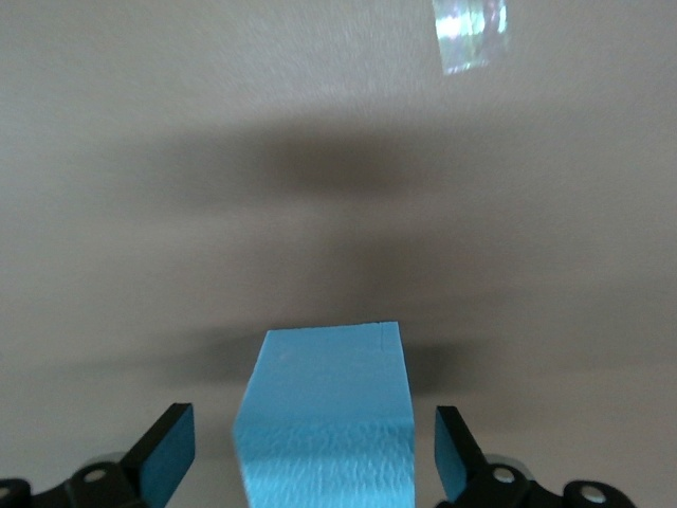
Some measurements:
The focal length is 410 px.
Prompt: Which side of the fingers is the sky-blue block on, and how far over?
Response: It comes to 0.5 cm right.

Prompt: How far away does the sky-blue block sit from the point where this was shot?
Response: It's roughly 12.9 cm from the lens.

